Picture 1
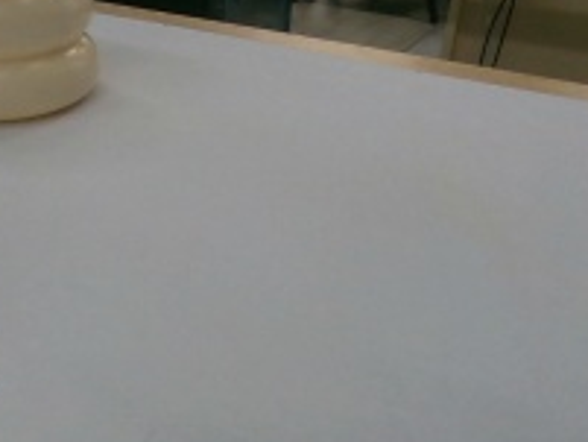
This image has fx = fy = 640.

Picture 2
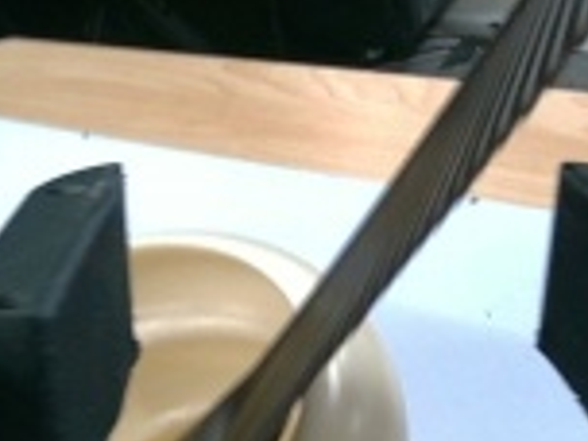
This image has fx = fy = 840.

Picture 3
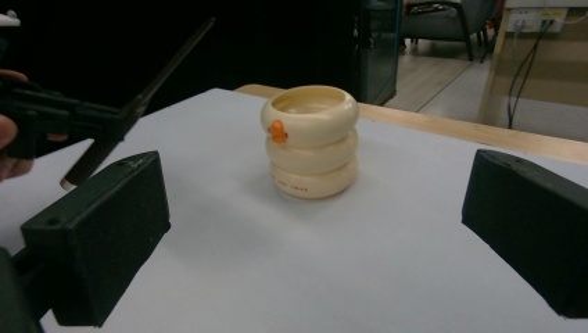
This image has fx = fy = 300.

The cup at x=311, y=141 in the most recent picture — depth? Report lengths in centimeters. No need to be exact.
29
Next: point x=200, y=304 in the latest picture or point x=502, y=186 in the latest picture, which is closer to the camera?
point x=502, y=186 in the latest picture
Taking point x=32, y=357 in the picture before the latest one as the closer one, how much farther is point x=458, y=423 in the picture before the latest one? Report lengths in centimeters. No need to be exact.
16
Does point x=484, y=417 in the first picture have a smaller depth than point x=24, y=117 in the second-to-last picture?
yes
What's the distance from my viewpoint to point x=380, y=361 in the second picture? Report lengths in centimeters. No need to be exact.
15
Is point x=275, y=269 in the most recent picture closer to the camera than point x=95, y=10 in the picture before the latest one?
yes
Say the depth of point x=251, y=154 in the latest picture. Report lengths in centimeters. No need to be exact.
43
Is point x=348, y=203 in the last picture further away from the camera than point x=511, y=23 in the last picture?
no
